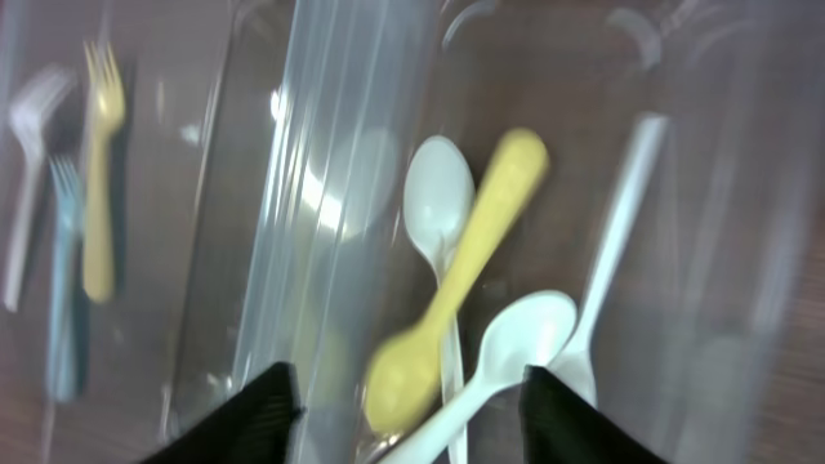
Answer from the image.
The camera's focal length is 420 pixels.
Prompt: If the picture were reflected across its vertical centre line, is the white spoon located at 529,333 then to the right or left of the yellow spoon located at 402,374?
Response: Left.

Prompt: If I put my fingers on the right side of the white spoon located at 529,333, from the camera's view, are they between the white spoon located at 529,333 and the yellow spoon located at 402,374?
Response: No.

